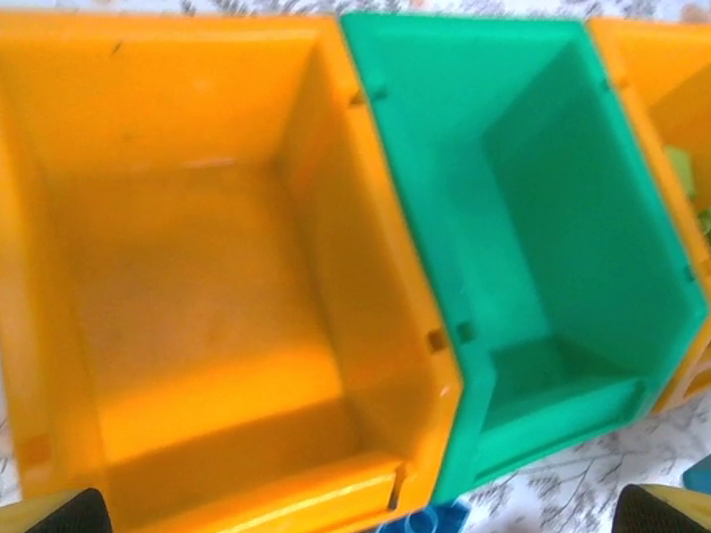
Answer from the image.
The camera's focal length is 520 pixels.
### Is the gripper positioned left of the orange container seen at 691,83?
Yes

### Is advancing the gripper 0.17 m too little to take its fingertips up to the orange-yellow bin seen at 229,360?
No

### Taking the orange container seen at 691,83 as the fixed target, in which direction, right or left, must the orange-yellow bin seen at 229,360 travel within the frame?
right

### To place the orange container seen at 691,83 at the orange-yellow bin seen at 229,360, would a person move it down or up in the picture?
down

